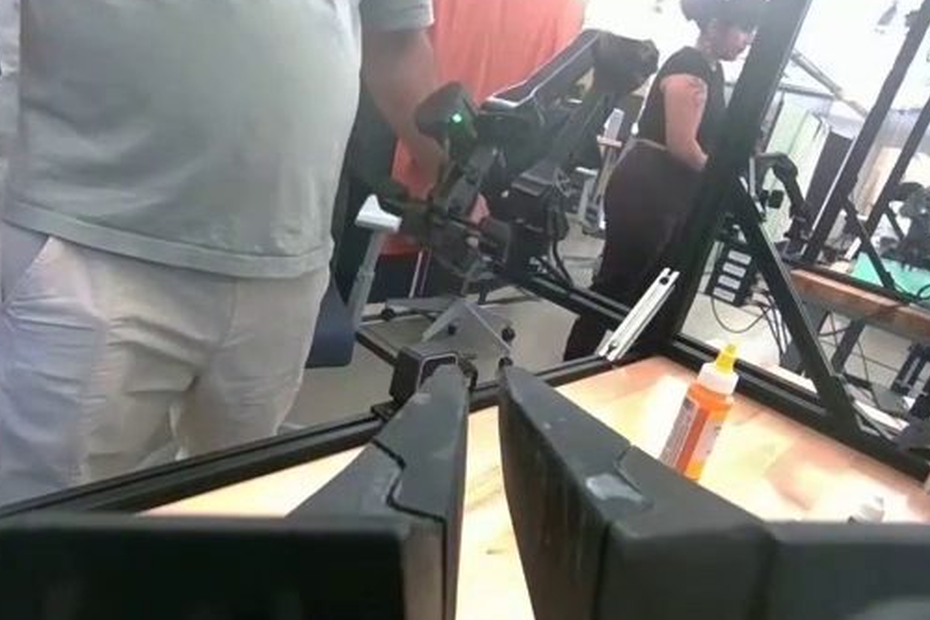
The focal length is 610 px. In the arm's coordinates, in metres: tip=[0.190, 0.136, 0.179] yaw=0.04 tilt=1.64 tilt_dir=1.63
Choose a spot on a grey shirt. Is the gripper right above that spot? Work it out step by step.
Grey shirt: pixel (188, 86)
Going straight down, the gripper lands: below the image
Offset right in the image ≈ -0.195 m
Offset up in the image ≈ 0.365 m
Image right, in the arm's axes = (cos(yaw), sin(yaw)) = (cos(0.04), sin(0.04)) = (0.999, 0.040)
Image up, in the arm's axes = (-sin(yaw), cos(yaw)) = (-0.040, 0.999)
Move = offset right × image right + offset up × image up = -0.195 × (0.999, 0.040) + 0.365 × (-0.040, 0.999) = (-0.209, 0.357) m
Goal = tip + move = (0.190, 0.136) + (-0.209, 0.357) = (-0.019, 0.493) m
Distance to move = √((-0.209)² + 0.357²) = 0.414 m
Lined up (within 0.02 m)? 0.414 ≥ 0.02, so no
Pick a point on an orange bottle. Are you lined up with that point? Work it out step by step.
Orange bottle: pixel (705, 410)
Going straight down, the gripper lands: below the image
Offset right in the image ≈ 0.228 m
Offset up in the image ≈ 0.305 m
Image right, in the arm's axes = (cos(yaw), sin(yaw)) = (cos(0.04), sin(0.04)) = (0.999, 0.040)
Image up, in the arm's axes = (-sin(yaw), cos(yaw)) = (-0.040, 0.999)
Move = offset right × image right + offset up × image up = 0.228 × (0.999, 0.040) + 0.305 × (-0.040, 0.999) = (0.216, 0.314) m
Goal = tip + move = (0.190, 0.136) + (0.216, 0.314) = (0.406, 0.450) m
Distance to move = √(0.216² + 0.314²) = 0.381 m
Lined up (within 0.02 m)? 0.381 ≥ 0.02, so no
